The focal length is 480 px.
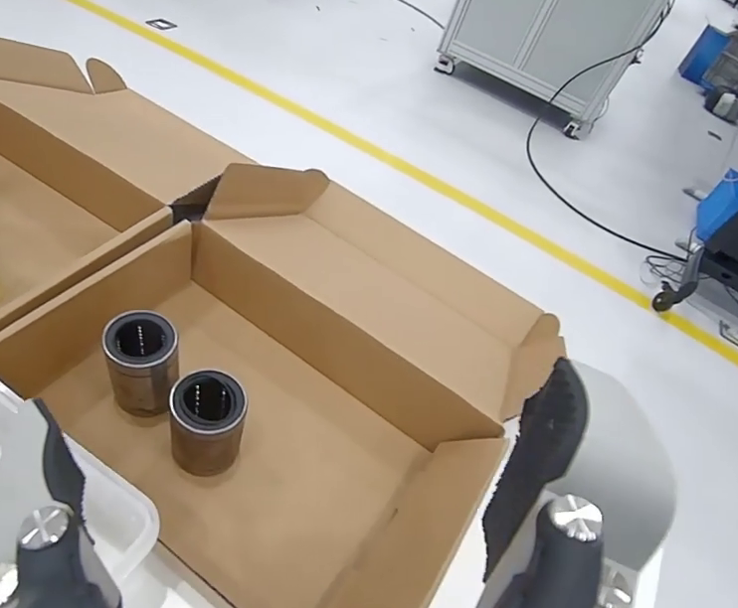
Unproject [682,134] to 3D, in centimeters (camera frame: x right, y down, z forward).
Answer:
(201.1, -108.7, 329.7)

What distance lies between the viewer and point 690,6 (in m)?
5.686

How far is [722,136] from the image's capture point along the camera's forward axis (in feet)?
11.622

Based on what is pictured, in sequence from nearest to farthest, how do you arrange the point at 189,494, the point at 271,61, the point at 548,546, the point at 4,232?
the point at 548,546
the point at 189,494
the point at 4,232
the point at 271,61

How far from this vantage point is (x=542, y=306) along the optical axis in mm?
1621

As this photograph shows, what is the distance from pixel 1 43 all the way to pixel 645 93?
4.135m

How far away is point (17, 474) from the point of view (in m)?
0.081

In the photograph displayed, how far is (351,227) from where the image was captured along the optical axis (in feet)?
1.983

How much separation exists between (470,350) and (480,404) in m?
0.108

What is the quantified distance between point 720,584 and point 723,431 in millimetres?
536

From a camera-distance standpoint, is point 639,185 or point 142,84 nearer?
point 142,84

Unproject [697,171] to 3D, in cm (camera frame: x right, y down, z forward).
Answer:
(187.5, -75.7, 291.7)

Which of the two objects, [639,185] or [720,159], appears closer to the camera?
[639,185]

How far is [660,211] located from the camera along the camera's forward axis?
2.387 meters

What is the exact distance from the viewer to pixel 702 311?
6.302 ft

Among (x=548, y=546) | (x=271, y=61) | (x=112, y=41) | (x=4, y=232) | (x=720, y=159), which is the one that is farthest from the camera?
(x=720, y=159)

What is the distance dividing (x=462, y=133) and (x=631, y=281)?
39.92 inches

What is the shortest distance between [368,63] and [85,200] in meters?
2.461

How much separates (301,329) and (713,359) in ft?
5.980

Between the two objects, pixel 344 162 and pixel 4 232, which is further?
pixel 344 162

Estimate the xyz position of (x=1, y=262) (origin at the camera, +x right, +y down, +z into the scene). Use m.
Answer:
(-0.341, -0.041, 0.412)

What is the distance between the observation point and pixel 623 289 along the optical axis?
1.834 metres

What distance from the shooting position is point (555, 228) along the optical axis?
1995 mm
